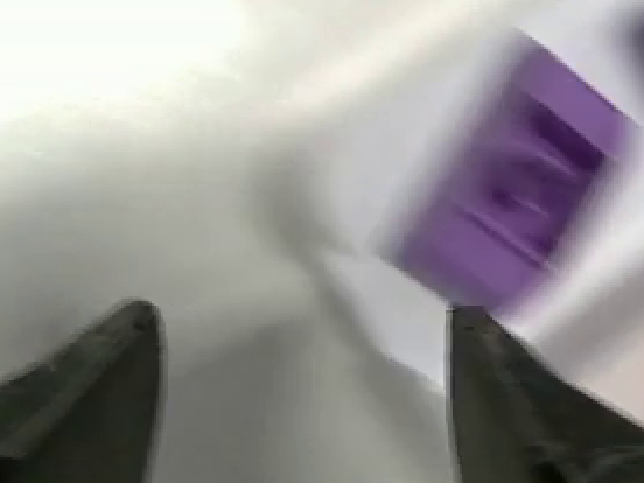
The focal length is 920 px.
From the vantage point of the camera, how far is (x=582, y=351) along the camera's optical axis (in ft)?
0.795

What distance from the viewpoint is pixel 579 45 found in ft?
0.766

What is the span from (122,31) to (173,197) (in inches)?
1.52

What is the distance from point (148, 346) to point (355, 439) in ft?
0.327

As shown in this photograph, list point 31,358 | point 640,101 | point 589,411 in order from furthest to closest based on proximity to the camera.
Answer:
point 640,101 → point 31,358 → point 589,411

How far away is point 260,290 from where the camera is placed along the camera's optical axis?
8.60 inches

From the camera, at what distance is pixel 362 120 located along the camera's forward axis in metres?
0.217

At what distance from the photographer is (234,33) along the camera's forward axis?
0.210m

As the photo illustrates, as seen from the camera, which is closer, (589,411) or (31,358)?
(589,411)

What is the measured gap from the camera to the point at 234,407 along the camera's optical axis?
21.9 cm

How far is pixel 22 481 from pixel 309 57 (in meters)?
0.147

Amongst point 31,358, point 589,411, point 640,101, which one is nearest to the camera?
point 589,411

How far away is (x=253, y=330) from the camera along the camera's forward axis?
21.9cm

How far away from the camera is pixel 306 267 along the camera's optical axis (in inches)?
8.70

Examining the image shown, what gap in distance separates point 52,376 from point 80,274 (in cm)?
10.0

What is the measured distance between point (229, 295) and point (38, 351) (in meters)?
0.044

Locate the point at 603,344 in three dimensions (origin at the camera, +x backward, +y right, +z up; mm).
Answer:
(-244, 75, -27)

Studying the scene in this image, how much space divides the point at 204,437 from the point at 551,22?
134 millimetres

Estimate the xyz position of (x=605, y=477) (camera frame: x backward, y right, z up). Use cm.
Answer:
(-7.8, 2.4, -2.0)

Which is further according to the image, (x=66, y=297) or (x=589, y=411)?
(x=66, y=297)

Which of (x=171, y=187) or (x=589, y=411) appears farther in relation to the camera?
(x=171, y=187)

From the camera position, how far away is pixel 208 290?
0.215m

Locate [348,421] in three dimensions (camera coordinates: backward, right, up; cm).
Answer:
(-22.8, 0.7, -4.4)
